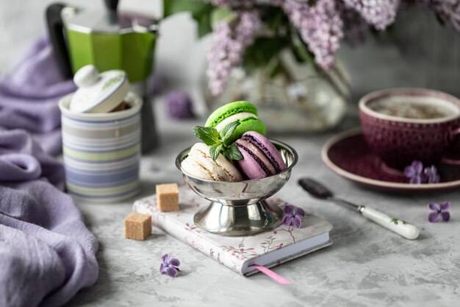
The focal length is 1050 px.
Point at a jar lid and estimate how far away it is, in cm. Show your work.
Pixel: (98, 90)
Opposite edges: (72, 98), (128, 82)
Size in the image = √((128 - 72)² + (98 - 82)²) = 58 px
Real size ≈ 5.0 cm
Distance = focal length × real size / size in the image = 1050 × 5.0 / 58 = 90.5 cm
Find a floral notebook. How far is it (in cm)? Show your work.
Pixel: (240, 245)
Opposite edges: (133, 210), (328, 245)
Size in the image = √((328 - 133)² + (245 - 210)²) = 198 px
Real size ≈ 15.5 cm
Distance = focal length × real size / size in the image = 1050 × 15.5 / 198 = 82.2 cm
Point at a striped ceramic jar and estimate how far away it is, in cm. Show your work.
Pixel: (101, 151)
Opposite edges: (101, 201), (104, 113)
Size in the image = √((104 - 101)² + (201 - 113)²) = 88 px
Real size ≈ 7.7 cm
Distance = focal length × real size / size in the image = 1050 × 7.7 / 88 = 91.9 cm
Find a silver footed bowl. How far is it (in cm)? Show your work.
Pixel: (240, 199)
Opposite edges: (195, 215), (287, 180)
Size in the image = √((287 - 195)² + (215 - 180)²) = 98 px
Real size ≈ 7.8 cm
Distance = focal length × real size / size in the image = 1050 × 7.8 / 98 = 83.6 cm
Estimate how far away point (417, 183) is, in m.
0.918
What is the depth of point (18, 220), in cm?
83.1
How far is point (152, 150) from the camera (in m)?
1.057
